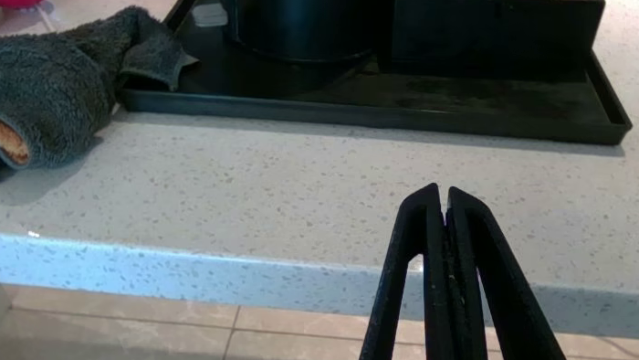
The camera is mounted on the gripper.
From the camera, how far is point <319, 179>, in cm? About 37 centimetres.
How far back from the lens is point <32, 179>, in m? Depth: 0.36 metres.
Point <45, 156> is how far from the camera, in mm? 339 millimetres.
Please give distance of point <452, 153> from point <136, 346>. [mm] They're about 1124 millimetres apart.
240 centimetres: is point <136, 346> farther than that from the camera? no
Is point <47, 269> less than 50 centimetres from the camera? yes
